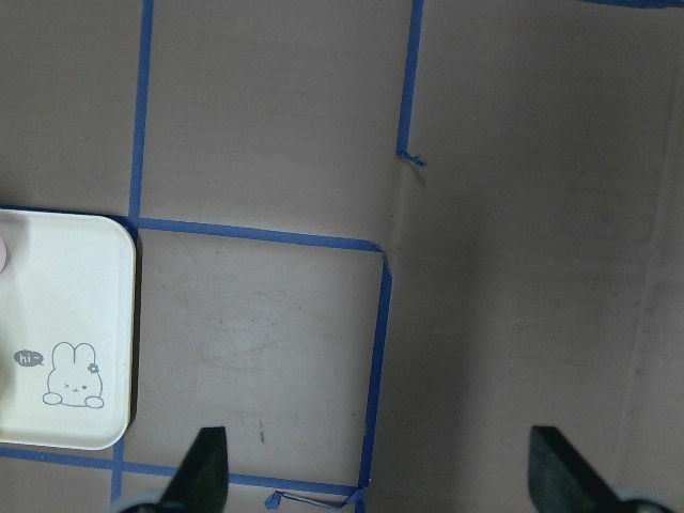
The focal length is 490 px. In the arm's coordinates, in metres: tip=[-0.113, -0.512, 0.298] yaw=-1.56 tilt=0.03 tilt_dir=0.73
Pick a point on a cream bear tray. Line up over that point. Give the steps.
Cream bear tray: pixel (67, 278)
Going straight down, the gripper lands at: (365, 293)
Error right in the picture: about -0.281 m
Error up in the picture: about 0.018 m
Picture right, in the arm's axes = (cos(yaw), sin(yaw)) = (cos(-1.56), sin(-1.56)) = (0.011, -1.000)
Picture up, in the arm's axes = (-sin(yaw), cos(yaw)) = (1.000, 0.011)
Move = error right * picture right + error up * picture up = -0.281 * (0.011, -1.000) + 0.018 * (1.000, 0.011) = (0.015, 0.281) m
New position = tip + move = (-0.113, -0.512) + (0.015, 0.281) = (-0.098, -0.231) m
Distance to move = sqrt(0.015^2 + 0.281^2) = 0.281 m
Lined up before moving (within 0.02 m)? 0.281 >= 0.02, so no
